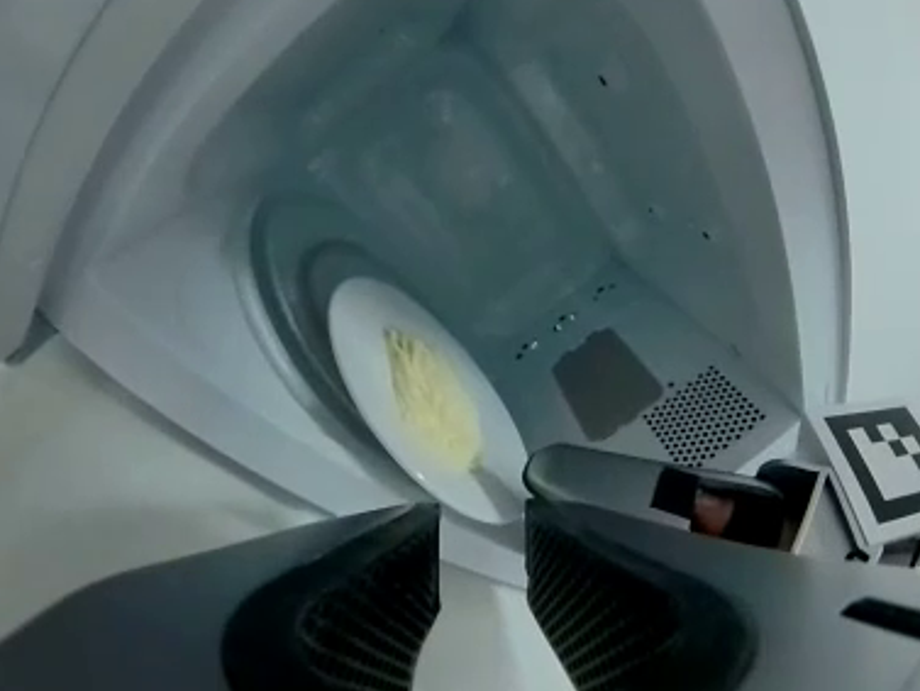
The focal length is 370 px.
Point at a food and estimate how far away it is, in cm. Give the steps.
Pixel: (435, 408)
Opposite edges: (388, 329), (471, 468)
Apparent size = sqrt((471 - 388)**2 + (468 - 329)**2) = 162 px
Actual size ~ 8.5 cm
Distance from the camera = focal length * actual size / apparent size = 370 * 8.5 / 162 = 19.4 cm
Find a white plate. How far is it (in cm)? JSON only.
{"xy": [364, 308], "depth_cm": 18.7}
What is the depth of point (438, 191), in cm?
33.9
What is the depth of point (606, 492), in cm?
15.3
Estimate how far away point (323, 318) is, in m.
0.16
